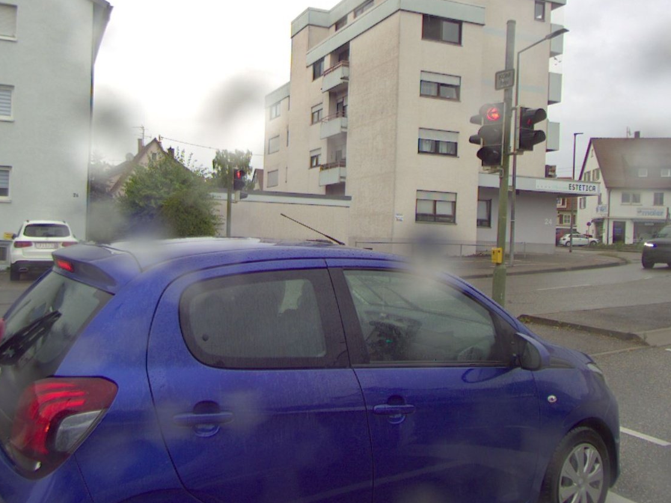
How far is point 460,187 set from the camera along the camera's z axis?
104ft

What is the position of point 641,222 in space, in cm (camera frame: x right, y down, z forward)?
(3441, -334, 7351)

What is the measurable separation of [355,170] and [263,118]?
69.4 ft

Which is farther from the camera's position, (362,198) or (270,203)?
(362,198)

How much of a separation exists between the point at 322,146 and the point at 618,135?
54.4 m

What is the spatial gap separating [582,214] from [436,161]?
54.9 meters

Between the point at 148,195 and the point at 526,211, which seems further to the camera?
the point at 526,211

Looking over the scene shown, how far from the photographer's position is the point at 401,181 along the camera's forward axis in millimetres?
30155

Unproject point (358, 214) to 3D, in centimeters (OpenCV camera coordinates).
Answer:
(113, -193, 3264)

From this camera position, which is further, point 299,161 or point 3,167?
point 299,161

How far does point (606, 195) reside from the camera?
2884 inches

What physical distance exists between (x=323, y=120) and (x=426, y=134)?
7.10 meters

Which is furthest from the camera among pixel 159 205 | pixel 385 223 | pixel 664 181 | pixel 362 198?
pixel 664 181

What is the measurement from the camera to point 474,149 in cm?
808

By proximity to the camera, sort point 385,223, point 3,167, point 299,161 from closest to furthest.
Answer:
point 3,167 → point 385,223 → point 299,161

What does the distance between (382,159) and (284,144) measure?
18246 mm

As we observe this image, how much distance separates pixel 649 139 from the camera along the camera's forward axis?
76.8 m

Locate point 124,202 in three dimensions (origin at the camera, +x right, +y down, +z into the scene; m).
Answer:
(-6.55, -1.45, 17.61)

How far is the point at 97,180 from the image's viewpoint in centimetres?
5900

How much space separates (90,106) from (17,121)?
2.45m

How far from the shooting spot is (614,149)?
76.2m

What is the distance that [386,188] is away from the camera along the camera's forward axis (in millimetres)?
30211

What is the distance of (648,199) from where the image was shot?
7299 cm
